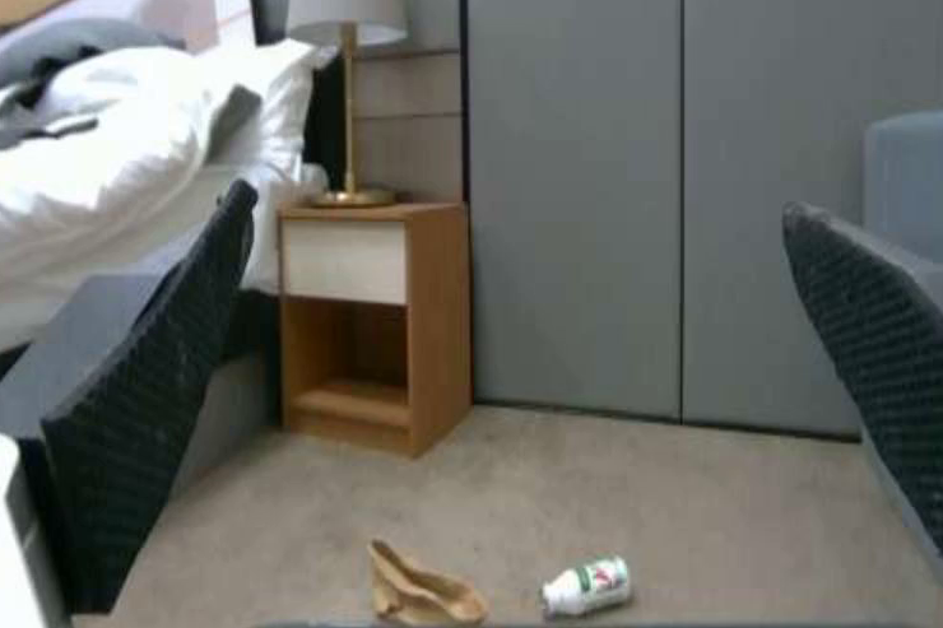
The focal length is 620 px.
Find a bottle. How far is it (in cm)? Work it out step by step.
Position in the image: (590, 586)
Edges: (542, 601), (629, 575)
Apparent span = √((629 - 542)² + (601 - 575)²) = 91 px
Physical span ≈ 12.6 cm
Distance from the camera = focal length × physical span / apparent span = 620 × 12.6 / 91 = 85.8 cm
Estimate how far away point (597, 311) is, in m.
1.526
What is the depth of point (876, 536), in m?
1.004
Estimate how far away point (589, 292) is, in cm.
152.9
